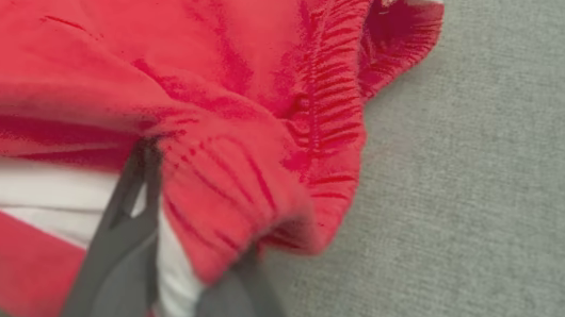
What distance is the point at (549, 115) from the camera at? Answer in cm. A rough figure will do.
21 cm
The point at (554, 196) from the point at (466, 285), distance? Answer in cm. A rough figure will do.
5 cm
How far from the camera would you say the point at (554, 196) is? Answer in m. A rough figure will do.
0.18 m
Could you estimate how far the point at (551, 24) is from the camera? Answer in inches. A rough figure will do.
10 in
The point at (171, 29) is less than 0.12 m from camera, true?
no
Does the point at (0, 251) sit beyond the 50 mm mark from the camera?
yes
